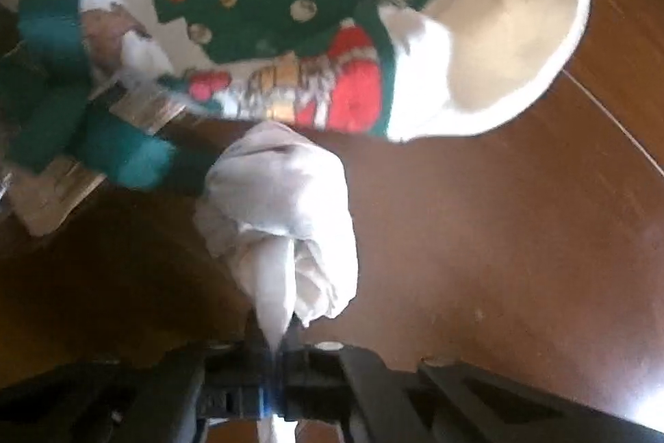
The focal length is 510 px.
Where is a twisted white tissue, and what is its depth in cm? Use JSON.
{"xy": [285, 218], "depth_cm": 11.4}
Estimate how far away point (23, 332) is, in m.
0.183
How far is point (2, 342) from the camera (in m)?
0.183
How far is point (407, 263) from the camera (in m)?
0.187
